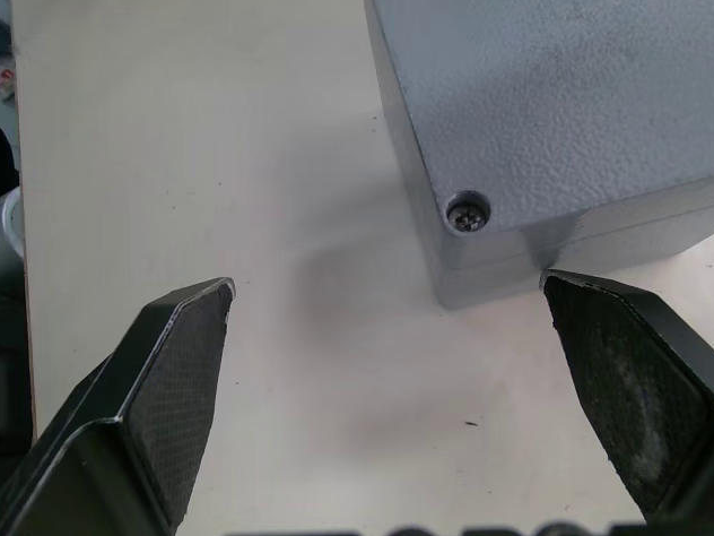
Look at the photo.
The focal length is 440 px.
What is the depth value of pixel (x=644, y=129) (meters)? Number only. 0.074
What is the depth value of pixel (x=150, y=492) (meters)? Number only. 0.063
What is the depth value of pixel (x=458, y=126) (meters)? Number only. 0.081
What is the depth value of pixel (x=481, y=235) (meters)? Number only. 0.076
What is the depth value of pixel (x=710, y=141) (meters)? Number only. 0.072
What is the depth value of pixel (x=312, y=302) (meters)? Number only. 0.147
